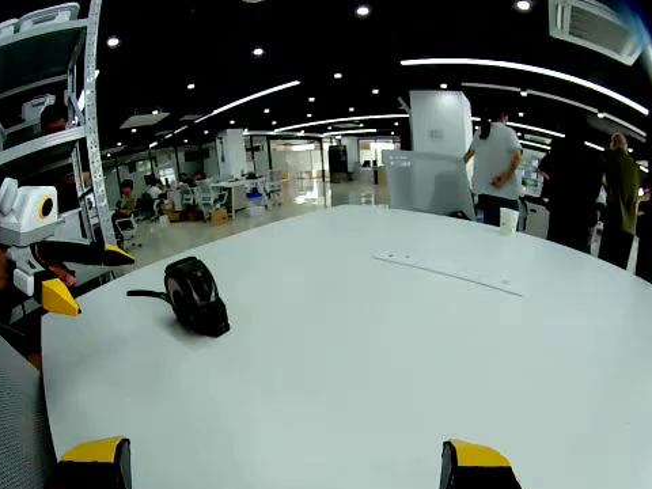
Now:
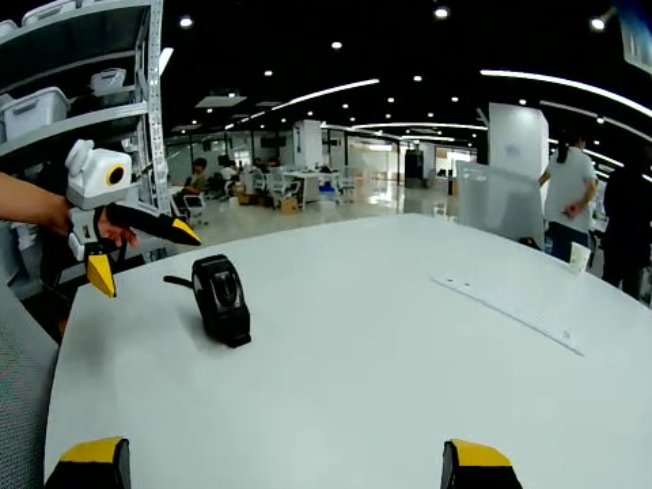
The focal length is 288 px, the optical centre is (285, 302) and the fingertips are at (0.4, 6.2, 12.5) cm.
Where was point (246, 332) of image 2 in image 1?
[226, 321]
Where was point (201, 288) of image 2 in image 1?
[178, 288]
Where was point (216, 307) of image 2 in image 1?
[196, 302]
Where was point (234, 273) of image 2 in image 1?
[206, 270]
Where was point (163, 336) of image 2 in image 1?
[144, 339]
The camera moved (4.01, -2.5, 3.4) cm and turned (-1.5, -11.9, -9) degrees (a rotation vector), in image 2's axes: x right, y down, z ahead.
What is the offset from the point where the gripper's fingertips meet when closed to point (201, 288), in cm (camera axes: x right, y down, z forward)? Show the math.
Same point in image 1: (178, 288)
Lens distortion: too large to triangulate
Depth by eye ≈ 31.9 cm
Right of the camera ≈ -9.6 cm
Down from the camera ≈ -1.6 cm
Offset = (right, down, depth) - fingertips = (-9.6, -1.6, 31.9) - (0.4, 6.2, 12.5) = (-10.0, -7.8, 19.4) cm
Between the fingers? no
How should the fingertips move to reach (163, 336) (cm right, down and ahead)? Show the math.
Same point in image 1: (144, 339)
Lens distortion: too large to triangulate
Depth by eye ≈ 33.3 cm
Right of the camera ≈ -15.1 cm
Down from the camera ≈ 4.1 cm
Offset = (right, down, depth) - fingertips = (-15.1, 4.1, 33.3) - (0.4, 6.2, 12.5) = (-15.5, -2.1, 20.8) cm
Between the fingers? no
